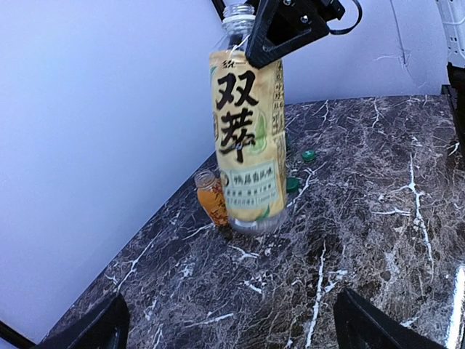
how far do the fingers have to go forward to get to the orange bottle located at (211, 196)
Approximately 35.2 centimetres.
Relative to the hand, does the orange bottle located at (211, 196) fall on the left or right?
Easy: left.
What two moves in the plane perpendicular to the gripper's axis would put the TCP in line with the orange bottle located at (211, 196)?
It's 3.4 centimetres left and 14.1 centimetres down.
